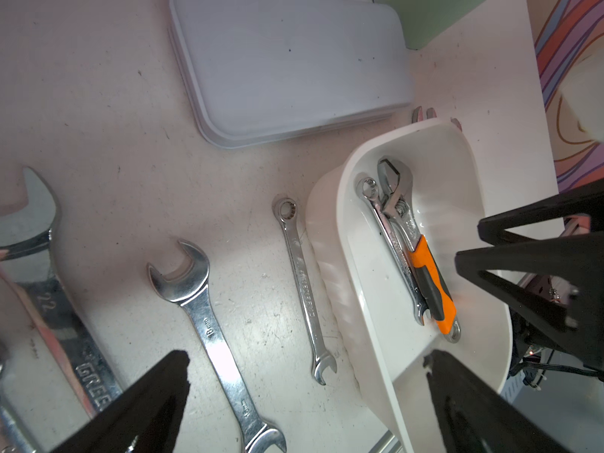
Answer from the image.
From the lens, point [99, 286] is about 14.9 cm away.
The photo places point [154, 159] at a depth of 16.2 cm.
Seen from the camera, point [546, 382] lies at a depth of 41.8 cm.
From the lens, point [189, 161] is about 17.1 cm away.
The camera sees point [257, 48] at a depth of 16.9 cm.
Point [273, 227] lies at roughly 19.9 cm from the camera.
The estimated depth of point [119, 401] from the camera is 7.1 cm.
